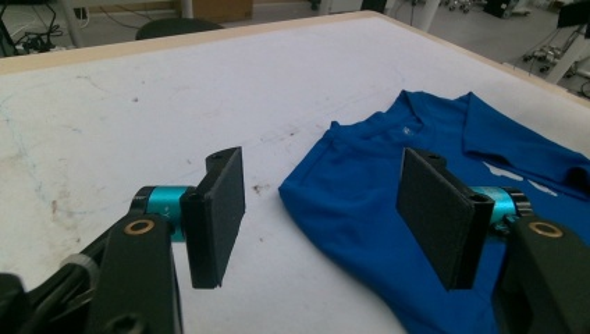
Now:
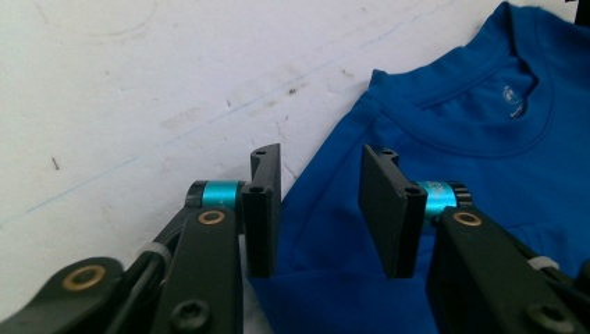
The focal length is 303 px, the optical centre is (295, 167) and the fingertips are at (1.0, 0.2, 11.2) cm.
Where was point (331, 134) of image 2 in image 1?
[312, 148]
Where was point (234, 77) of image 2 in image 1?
[263, 129]
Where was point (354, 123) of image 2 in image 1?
[322, 142]
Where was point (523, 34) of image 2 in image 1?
[416, 104]
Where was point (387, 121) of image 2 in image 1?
[339, 141]
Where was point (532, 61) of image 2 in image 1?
[422, 117]
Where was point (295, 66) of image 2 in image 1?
[293, 124]
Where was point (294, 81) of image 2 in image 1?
[292, 130]
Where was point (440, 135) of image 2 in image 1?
[368, 148]
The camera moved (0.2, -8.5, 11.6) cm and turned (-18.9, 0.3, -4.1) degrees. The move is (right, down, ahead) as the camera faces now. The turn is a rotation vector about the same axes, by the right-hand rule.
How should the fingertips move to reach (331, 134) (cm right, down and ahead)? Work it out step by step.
Same point in image 1: (312, 148)
Lens distortion: small
With the camera's turn undone = (312, 148) rotated by (18.9, -0.3, 4.1) degrees = (317, 43)
Shift in y = 43 − 134 = -91 px
Pixels from centre = 43 − 167 = -124 px
Depth = (focal length × move down − pixels from centre × move ahead) ÷ shift = (303 × (-8.5) − (-124) × 11.6) ÷ (-91) = (-2575.5 − (-1438.4)) ÷ (-91) = -1137.1 ÷ (-91) = 12.5 cm
Right of the camera = (x − centre x) × depth ÷ focal length = (331 − 295) × 12.5 ÷ 303 = 1.5 cm
Down from the camera = (y − centre y) × depth ÷ focal length = (134 − 167) × 12.5 ÷ 303 = -1.4 cm
Offset = (right, down, depth) − fingertips = (1.5, -1.4, 12.5) − (1.0, 0.2, 11.2) = (0.5, -1.6, 1.3) cm
Between the fingers? no
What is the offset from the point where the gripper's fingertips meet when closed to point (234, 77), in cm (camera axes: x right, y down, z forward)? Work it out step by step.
Same point in image 1: (263, 129)
Lens distortion: small
With the camera's turn undone = (263, 129) rotated by (18.9, -0.3, 4.1) degrees = (265, 16)
Shift in y = 16 − 77 = -61 px
Pixels from centre = 16 − 167 = -151 px
Depth = (focal length × move down − pixels from centre × move ahead) ÷ shift = (303 × (-8.5) − (-151) × 11.6) ÷ (-61) = (-2575.5 − (-1751.6)) ÷ (-61) = -823.9 ÷ (-61) = 13.5 cm
Right of the camera = (x − centre x) × depth ÷ focal length = (234 − 295) × 13.5 ÷ 303 = -2.7 cm
Down from the camera = (y − centre y) × depth ÷ focal length = (77 − 167) × 13.5 ÷ 303 = -4.0 cm
Offset = (right, down, depth) − fingertips = (-2.7, -4.0, 13.5) − (1.0, 0.2, 11.2) = (-3.7, -4.2, 2.3) cm
Between the fingers? no
